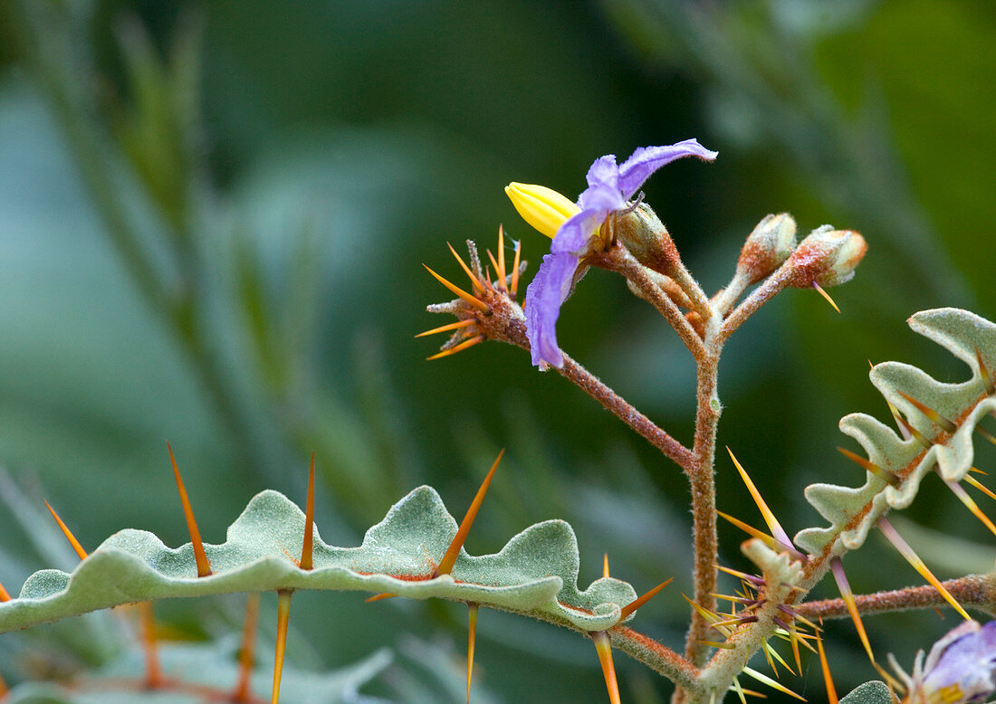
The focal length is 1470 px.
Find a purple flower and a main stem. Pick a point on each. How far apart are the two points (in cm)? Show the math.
Purple flower: at (584, 233), depth ≈ 14.7 cm
Main stem: at (703, 503), depth ≈ 14.7 cm
Offset across the image ≈ 3.0 cm
Depth offset = 14.7 − 14.7 = 0.0 cm
Straight-line distance = √(offset across the image² + depth offset²) = √(3.0² + 0.0²) = 3.0 cm
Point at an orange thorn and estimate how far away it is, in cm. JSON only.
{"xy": [190, 522], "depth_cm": 15.0}
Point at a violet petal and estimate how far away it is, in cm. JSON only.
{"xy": [548, 306], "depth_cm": 14.3}
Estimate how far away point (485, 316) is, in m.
0.159
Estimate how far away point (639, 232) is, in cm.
15.4
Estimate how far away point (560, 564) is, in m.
0.150
